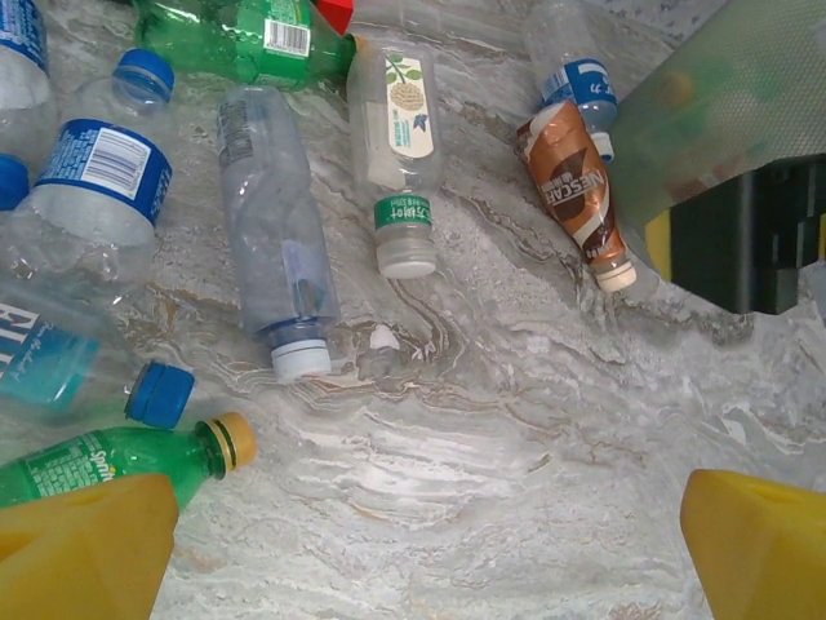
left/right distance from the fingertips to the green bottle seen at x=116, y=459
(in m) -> 0.134 metres to the left.
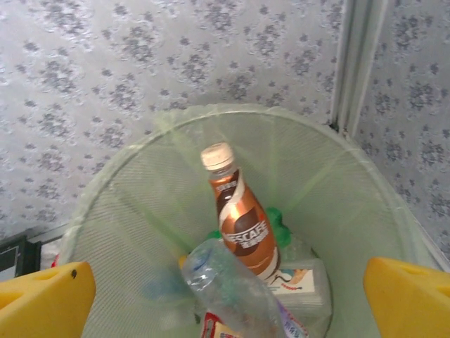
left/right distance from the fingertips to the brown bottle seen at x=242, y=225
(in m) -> 0.018 metres to the right.
